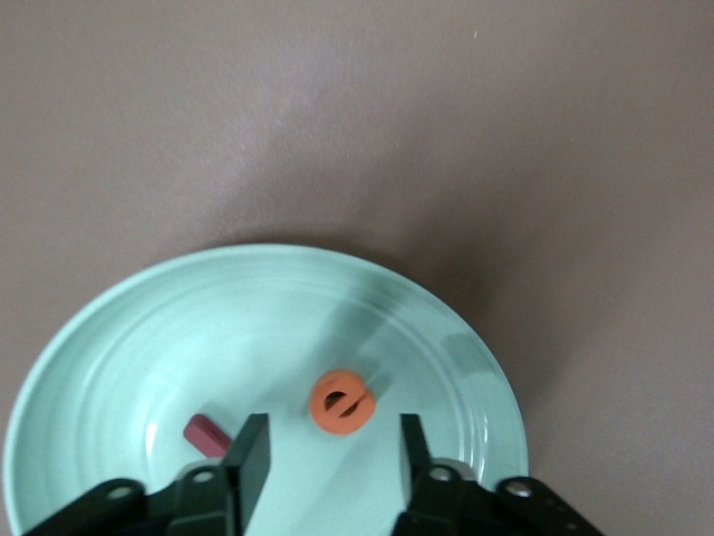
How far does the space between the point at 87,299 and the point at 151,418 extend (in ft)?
0.18

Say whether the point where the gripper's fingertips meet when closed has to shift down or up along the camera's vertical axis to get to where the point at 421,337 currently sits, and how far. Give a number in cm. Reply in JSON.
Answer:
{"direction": "up", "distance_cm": 3.7}

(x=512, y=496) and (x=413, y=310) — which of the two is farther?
(x=413, y=310)

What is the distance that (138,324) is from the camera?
16.1cm

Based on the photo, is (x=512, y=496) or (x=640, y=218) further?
(x=640, y=218)

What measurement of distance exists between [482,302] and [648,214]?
0.259 feet

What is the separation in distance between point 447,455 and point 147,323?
0.13m

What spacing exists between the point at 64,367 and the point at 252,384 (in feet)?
0.22

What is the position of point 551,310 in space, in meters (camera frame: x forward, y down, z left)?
(0.186, 0.016, -0.082)

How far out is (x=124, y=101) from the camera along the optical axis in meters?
0.16

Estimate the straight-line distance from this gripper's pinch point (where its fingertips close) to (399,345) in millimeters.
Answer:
43

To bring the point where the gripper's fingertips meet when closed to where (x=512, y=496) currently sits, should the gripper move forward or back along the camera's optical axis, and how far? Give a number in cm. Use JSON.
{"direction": "back", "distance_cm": 6.0}

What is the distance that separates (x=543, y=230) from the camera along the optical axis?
17.9 centimetres

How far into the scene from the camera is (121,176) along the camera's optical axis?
16.4 cm

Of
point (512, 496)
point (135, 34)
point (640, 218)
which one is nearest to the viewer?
point (512, 496)

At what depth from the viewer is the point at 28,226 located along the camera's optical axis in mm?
165

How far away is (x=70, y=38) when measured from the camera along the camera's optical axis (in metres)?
0.15

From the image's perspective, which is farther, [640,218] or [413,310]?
[640,218]

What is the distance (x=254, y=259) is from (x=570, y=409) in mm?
155

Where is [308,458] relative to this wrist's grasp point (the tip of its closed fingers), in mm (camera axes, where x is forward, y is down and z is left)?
(19, 17, 12)

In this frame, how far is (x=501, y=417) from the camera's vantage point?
168 millimetres

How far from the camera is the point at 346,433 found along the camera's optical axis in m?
0.17

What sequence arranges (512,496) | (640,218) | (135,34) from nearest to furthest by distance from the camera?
(512,496), (135,34), (640,218)

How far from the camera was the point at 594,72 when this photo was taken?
0.551ft

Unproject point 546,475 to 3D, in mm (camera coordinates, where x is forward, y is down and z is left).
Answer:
(202, 95, -87)

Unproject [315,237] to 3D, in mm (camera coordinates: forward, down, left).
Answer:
(173, -14, 18)

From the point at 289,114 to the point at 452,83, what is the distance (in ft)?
0.21
